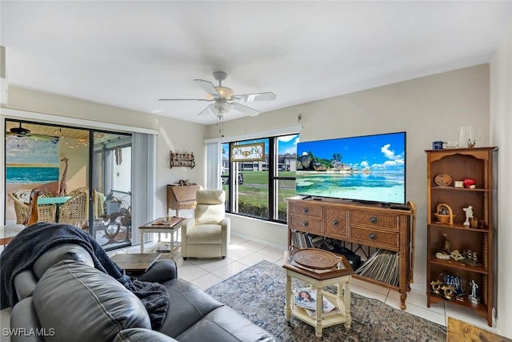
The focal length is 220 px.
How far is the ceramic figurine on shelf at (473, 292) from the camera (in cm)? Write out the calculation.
Endpoints: (474, 280), (474, 304)
Actual span ≈ 22.8 cm
Span in the image = 304 - 280 = 24 px
Depth = focal length × actual span / span in the image = 220 × 22.8 / 24 = 209.0 cm
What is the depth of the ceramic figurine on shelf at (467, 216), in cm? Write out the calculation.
Endpoints: (468, 206), (469, 226)
Actual span ≈ 19.5 cm
Span in the image = √((469 - 468)² + (226 - 206)²) = 20 px
Depth = focal length × actual span / span in the image = 220 × 19.5 / 20 = 214.5 cm
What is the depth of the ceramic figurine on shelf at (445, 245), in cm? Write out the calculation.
Endpoints: (443, 233), (443, 259)
Actual span ≈ 26.8 cm
Span in the image = 259 - 233 = 26 px
Depth = focal length × actual span / span in the image = 220 × 26.8 / 26 = 226.8 cm
